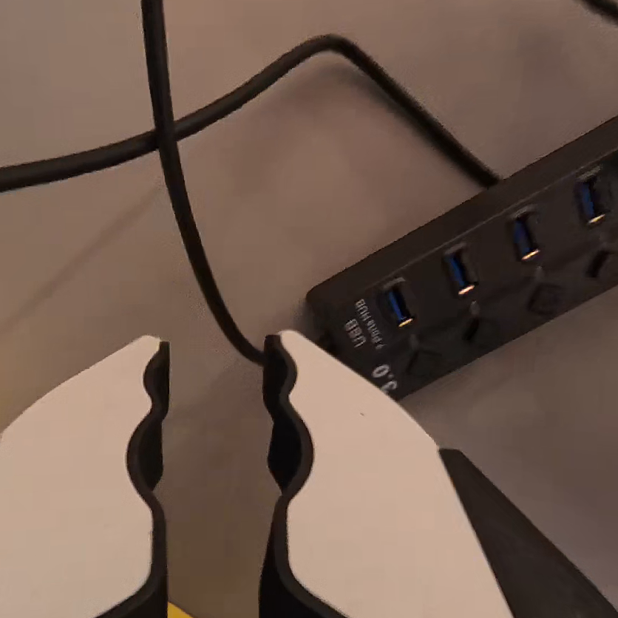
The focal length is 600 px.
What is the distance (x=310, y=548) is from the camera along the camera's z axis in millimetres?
74

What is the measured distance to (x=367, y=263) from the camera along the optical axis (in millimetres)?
213

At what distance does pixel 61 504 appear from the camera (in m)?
0.075

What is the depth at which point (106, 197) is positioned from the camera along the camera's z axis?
0.673 feet

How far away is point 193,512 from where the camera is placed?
0.222m

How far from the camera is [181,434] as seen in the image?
0.717 feet

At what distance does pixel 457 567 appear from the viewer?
0.075 m

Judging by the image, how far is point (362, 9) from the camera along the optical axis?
0.721 feet

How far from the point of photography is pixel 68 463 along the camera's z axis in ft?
0.271
